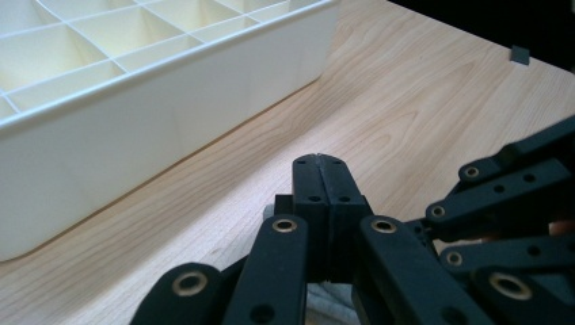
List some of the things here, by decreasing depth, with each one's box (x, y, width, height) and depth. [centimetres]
1. gray cloth: [306, 283, 53, 42], 14.1 cm
2. white plastic compartment box: [0, 0, 339, 260], 12.4 cm

